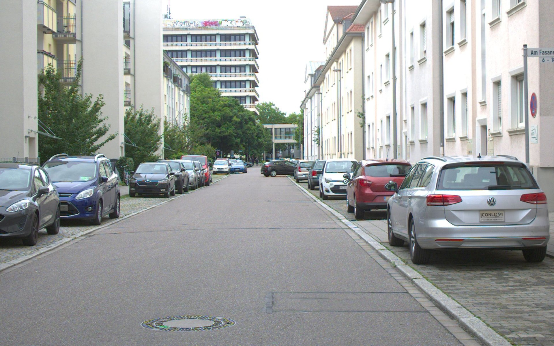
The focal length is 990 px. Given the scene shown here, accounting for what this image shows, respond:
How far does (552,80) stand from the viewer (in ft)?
74.9

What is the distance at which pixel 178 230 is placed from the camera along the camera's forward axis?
1982cm

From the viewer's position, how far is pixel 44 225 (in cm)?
1820

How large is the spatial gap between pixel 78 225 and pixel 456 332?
581 inches

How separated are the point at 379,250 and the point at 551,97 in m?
9.00

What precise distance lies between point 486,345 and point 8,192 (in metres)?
11.6

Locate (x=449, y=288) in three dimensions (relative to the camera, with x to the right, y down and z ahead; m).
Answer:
(1.98, 1.34, 11.23)

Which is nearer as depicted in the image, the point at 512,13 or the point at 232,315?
the point at 232,315

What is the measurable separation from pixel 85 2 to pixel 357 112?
23269 mm

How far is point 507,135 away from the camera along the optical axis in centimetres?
2702

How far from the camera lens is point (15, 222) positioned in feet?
56.4

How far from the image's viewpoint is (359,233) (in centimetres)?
1899

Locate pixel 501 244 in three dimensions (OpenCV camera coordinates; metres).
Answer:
(2.88, 0.95, 12.57)

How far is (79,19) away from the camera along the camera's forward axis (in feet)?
218

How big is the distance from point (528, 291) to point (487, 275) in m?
1.33

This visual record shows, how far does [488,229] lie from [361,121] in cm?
5882

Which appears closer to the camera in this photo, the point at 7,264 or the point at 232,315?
the point at 232,315

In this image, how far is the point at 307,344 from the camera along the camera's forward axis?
310 inches

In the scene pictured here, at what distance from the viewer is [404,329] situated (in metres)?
8.61

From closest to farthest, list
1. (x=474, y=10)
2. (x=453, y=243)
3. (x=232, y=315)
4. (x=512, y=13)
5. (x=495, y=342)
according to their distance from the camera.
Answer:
(x=495, y=342) < (x=232, y=315) < (x=453, y=243) < (x=512, y=13) < (x=474, y=10)

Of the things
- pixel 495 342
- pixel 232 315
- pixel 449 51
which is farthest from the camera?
pixel 449 51

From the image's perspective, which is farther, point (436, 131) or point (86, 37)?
point (86, 37)

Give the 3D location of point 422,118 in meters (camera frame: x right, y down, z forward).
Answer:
(6.14, -2.09, 41.22)
